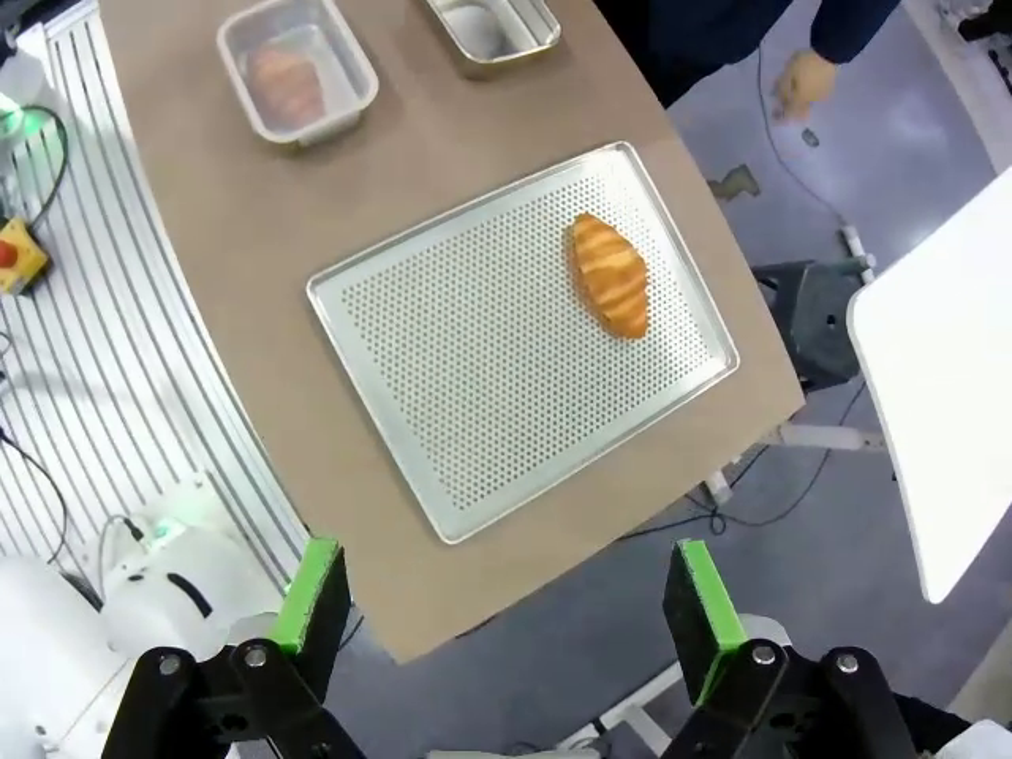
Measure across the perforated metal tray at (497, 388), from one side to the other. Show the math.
Actual size ~ 30.7 cm
Opposite edges: (462, 207), (597, 458)
Size in pixels = sqrt((597 - 462)**2 + (458 - 207)**2) = 285 px
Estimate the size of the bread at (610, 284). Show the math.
Actual size ~ 11.6 cm
Opposite edges: (608, 225), (613, 333)
Size in pixels = sqrt((613 - 608)**2 + (333 - 225)**2) = 108 px
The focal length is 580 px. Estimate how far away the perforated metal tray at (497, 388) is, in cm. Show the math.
Distance = focal length * actual size / size in pixels = 580 * 30.7 / 285 = 62.5 cm
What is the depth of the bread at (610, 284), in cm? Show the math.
Distance = focal length * actual size / size in pixels = 580 * 11.6 / 108 = 62.3 cm
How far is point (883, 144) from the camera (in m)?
1.90
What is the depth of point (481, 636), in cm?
147.0
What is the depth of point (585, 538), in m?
0.62
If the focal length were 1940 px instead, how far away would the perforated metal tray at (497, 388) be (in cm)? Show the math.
Distance = focal length * actual size / size in pixels = 1940 * 30.7 / 285 = 209.0 cm
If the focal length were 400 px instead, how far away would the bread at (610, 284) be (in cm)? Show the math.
Distance = focal length * actual size / size in pixels = 400 * 11.6 / 108 = 43.0 cm
